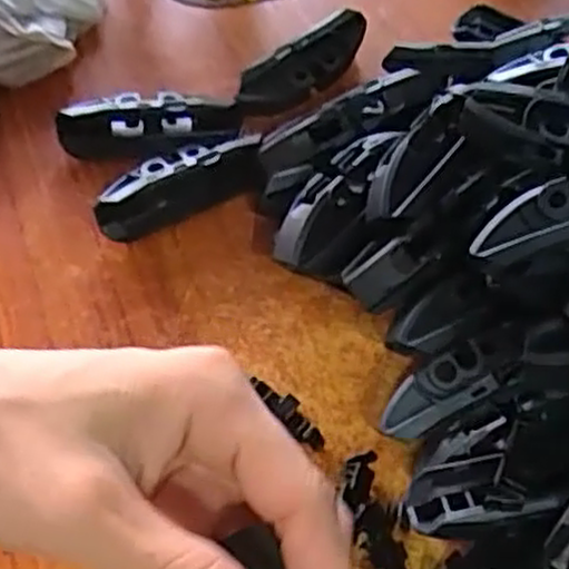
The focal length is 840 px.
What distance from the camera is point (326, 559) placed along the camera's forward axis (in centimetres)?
18.5

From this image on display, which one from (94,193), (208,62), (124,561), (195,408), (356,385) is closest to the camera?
(124,561)

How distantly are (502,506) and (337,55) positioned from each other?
0.700ft

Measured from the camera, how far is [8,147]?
0.347m

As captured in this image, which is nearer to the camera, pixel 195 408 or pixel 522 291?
pixel 195 408

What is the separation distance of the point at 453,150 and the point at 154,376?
0.472 feet

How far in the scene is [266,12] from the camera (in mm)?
405

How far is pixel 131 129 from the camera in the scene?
348mm

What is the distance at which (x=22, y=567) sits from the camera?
25.9 centimetres

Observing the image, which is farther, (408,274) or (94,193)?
(94,193)

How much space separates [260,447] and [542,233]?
0.108m

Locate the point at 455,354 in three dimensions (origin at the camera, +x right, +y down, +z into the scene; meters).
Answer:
(0.057, 0.023, 0.276)

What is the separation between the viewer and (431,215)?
0.918 feet

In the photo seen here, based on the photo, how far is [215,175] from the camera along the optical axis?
336mm

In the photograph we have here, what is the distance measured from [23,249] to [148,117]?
72mm

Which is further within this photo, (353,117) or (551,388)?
(353,117)

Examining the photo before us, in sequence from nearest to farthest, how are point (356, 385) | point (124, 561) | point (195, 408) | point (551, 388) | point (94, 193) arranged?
point (124, 561) → point (195, 408) → point (551, 388) → point (356, 385) → point (94, 193)

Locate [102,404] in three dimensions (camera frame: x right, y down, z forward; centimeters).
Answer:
(-4.1, 2.8, 19.2)

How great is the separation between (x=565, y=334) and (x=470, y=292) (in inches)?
1.53

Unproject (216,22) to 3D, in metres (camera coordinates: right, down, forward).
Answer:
(-0.031, -0.120, 0.396)

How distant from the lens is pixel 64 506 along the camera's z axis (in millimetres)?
176

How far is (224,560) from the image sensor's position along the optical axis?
178mm

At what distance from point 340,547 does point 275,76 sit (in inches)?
8.79
